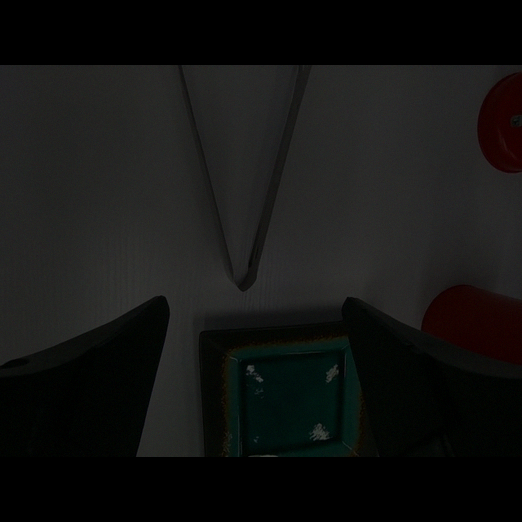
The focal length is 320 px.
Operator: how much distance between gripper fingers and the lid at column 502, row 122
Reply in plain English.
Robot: The lid at column 502, row 122 sits 36.9 centimeters from the gripper's fingertips.
